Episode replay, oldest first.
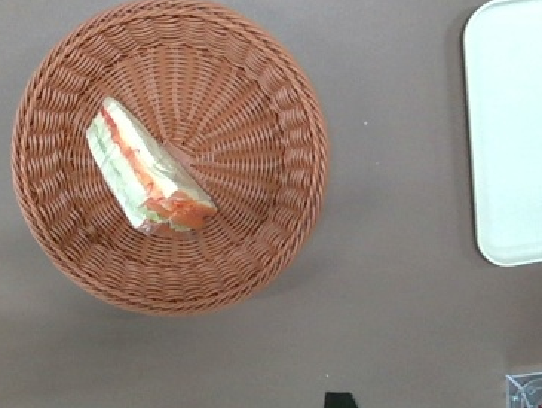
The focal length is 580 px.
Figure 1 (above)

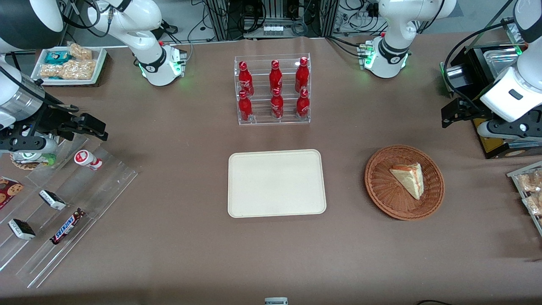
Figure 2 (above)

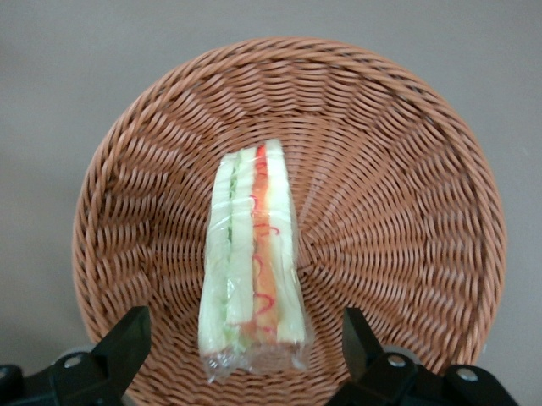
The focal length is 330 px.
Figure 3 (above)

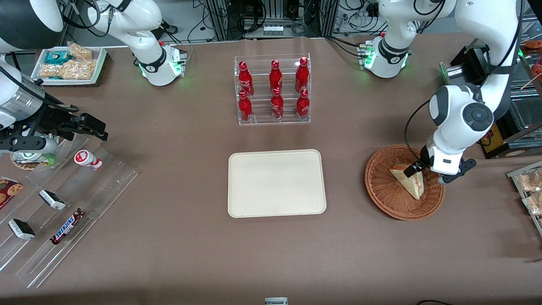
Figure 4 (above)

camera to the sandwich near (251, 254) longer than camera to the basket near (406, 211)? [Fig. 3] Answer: No.
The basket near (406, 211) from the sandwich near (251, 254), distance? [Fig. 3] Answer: roughly 147 mm
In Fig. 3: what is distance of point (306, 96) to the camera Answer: The camera is 238 mm from point (306, 96).
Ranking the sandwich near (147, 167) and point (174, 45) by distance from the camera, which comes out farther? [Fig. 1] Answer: My answer is point (174, 45).
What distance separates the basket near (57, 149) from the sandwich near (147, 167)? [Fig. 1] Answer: Approximately 128 mm.
